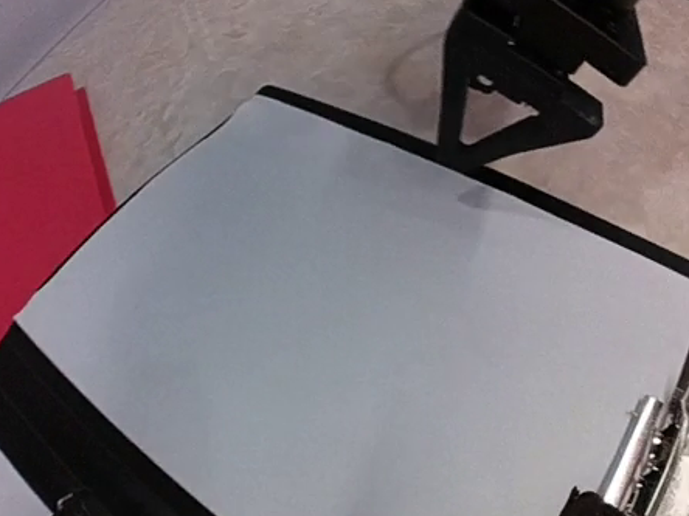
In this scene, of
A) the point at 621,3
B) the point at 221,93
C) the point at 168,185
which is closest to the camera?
the point at 621,3

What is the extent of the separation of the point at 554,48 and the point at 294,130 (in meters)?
0.202

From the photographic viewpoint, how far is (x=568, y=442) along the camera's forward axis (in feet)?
0.680

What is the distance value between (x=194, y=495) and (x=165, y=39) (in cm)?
40.5

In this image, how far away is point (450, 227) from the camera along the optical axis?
28.3 centimetres

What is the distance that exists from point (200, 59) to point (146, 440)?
12.50 inches

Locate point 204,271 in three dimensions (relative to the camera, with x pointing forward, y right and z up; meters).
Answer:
(0.291, -0.076, -0.008)

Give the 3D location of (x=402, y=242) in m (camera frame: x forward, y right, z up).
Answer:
(0.282, 0.030, 0.008)

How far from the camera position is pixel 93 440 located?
22.7 cm

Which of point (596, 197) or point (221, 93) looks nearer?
point (596, 197)

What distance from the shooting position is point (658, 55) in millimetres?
342

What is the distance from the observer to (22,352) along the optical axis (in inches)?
10.22

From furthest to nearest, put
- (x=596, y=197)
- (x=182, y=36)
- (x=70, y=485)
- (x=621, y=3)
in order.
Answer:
(x=182, y=36), (x=596, y=197), (x=70, y=485), (x=621, y=3)

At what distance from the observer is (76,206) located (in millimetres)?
324

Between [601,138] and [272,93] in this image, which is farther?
[272,93]

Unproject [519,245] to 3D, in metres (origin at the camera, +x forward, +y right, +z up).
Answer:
(0.270, 0.089, 0.006)

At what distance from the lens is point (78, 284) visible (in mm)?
289

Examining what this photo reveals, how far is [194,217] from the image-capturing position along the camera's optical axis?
316 millimetres

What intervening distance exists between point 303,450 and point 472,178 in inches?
6.77

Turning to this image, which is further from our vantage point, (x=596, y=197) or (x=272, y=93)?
(x=272, y=93)

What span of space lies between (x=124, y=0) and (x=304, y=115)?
1.159ft

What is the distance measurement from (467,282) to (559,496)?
0.362 ft

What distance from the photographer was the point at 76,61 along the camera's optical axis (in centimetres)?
47.9
